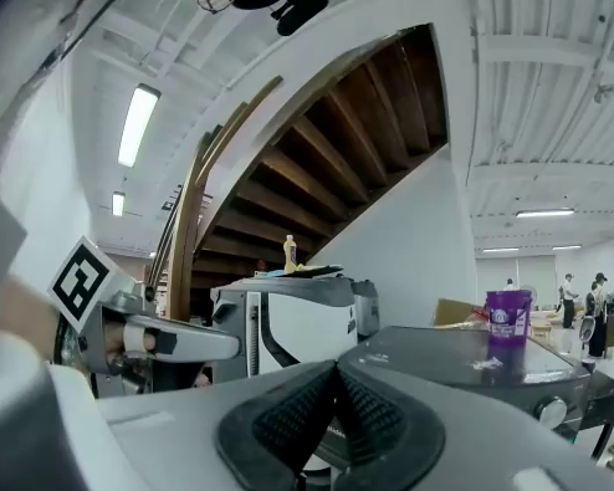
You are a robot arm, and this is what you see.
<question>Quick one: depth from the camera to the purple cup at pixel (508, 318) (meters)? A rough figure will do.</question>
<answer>The camera is separated from the purple cup at pixel (508, 318) by 0.35 meters.</answer>
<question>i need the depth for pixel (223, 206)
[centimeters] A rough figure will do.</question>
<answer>The range from the camera to pixel (223, 206) is 124 centimeters.</answer>
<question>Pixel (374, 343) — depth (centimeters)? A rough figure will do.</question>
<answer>The z-distance from the camera to pixel (374, 343) is 54 centimeters.</answer>
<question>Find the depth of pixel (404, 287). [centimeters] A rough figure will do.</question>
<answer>In this image, the depth of pixel (404, 287) is roughly 156 centimeters.</answer>
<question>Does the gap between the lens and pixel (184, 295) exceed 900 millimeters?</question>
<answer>Yes</answer>
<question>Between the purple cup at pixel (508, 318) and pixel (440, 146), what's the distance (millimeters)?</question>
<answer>The direct distance between the purple cup at pixel (508, 318) and pixel (440, 146) works out to 1849 millimeters.</answer>
